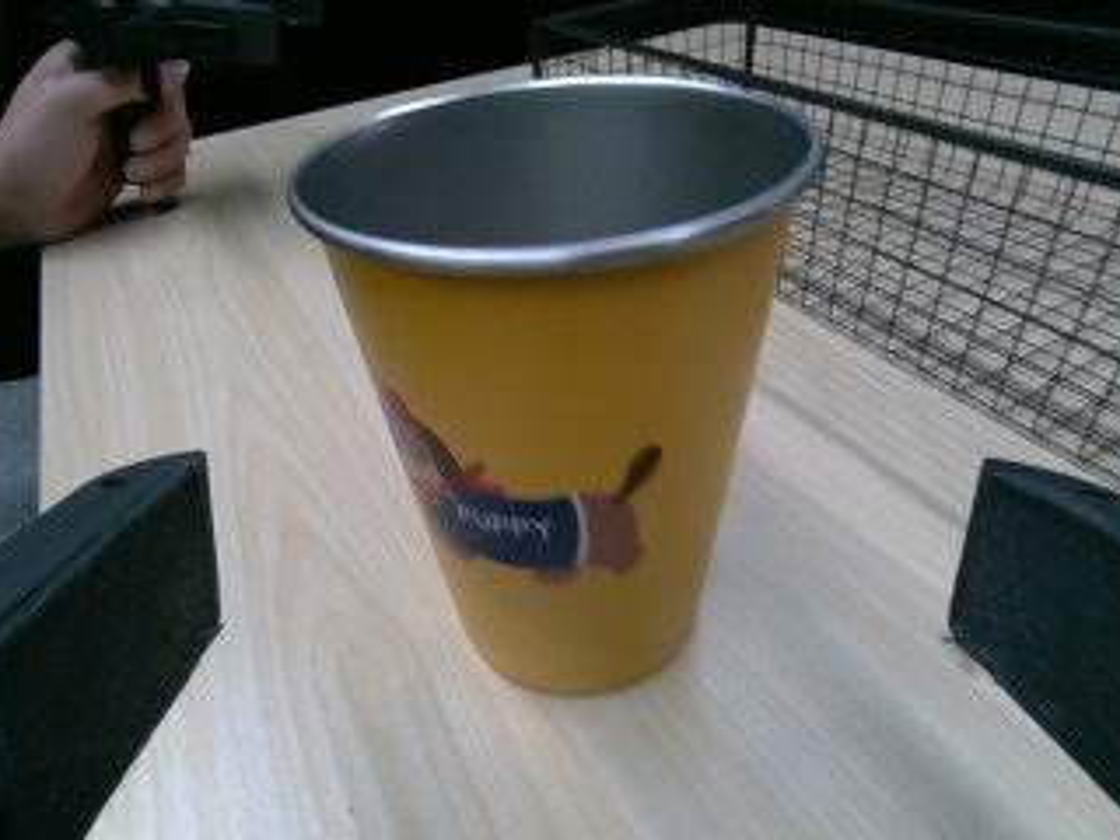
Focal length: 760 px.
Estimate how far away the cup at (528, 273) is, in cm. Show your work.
Physical size ≈ 10.7 cm
Endpoints: (445, 576), (581, 80)
Apparent size = √((581 - 445)² + (576 - 80)²) = 514 px
Distance = focal length · physical size / apparent size = 760 · 10.7 / 514 = 15.8 cm
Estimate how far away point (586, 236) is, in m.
0.172
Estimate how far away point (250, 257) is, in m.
0.380
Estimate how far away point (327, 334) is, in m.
0.311
